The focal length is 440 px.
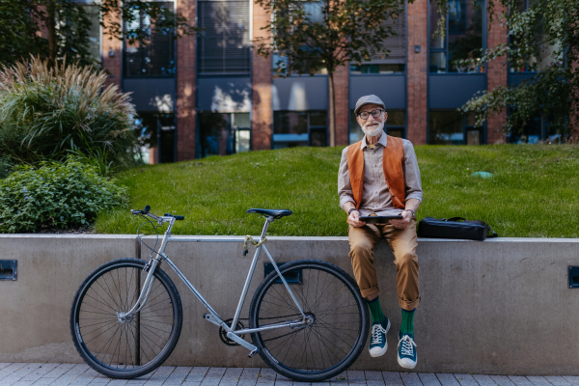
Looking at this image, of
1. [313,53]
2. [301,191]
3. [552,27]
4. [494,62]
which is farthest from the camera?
[494,62]

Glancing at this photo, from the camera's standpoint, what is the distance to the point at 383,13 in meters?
12.3

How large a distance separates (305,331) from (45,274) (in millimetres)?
2358

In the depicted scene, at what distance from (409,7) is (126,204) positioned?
17123mm

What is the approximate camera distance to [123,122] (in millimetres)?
8062

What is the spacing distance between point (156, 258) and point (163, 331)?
73 centimetres

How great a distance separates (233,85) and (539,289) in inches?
684

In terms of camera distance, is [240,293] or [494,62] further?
[494,62]

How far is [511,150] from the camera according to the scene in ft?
30.1

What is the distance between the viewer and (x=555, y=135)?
17438mm

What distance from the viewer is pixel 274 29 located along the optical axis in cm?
1240

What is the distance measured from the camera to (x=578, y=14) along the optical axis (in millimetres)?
9914

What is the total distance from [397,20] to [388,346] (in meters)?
17.7

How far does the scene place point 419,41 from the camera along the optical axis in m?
19.0

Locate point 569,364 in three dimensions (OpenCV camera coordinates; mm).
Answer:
(2316, 1415, 3658)

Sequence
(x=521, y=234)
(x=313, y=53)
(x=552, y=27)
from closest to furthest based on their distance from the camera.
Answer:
(x=521, y=234) < (x=552, y=27) < (x=313, y=53)

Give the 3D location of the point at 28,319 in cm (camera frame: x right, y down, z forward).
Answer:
(-233, 113, 395)

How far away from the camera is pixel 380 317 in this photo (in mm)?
3562

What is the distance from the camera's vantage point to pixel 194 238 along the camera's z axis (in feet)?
12.6

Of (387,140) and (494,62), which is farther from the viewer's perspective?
(494,62)

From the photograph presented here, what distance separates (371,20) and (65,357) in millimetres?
11126

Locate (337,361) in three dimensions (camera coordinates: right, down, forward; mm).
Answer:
(411, 1451, 3814)

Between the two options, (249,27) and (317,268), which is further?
(249,27)
